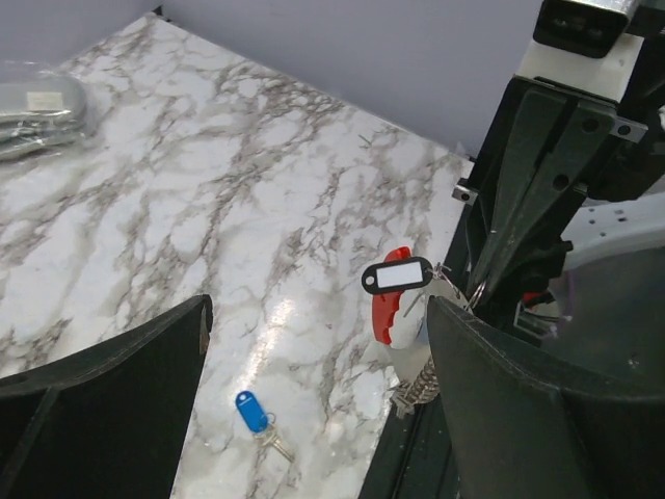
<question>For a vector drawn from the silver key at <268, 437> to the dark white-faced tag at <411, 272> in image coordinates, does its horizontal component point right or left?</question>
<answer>right</answer>
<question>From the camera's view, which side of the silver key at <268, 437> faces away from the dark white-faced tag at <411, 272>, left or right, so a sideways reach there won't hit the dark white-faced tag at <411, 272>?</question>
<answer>left</answer>
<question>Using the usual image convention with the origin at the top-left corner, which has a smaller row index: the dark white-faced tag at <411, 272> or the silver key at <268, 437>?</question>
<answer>the dark white-faced tag</answer>
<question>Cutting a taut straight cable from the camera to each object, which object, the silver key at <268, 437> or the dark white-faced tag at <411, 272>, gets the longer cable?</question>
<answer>the silver key</answer>
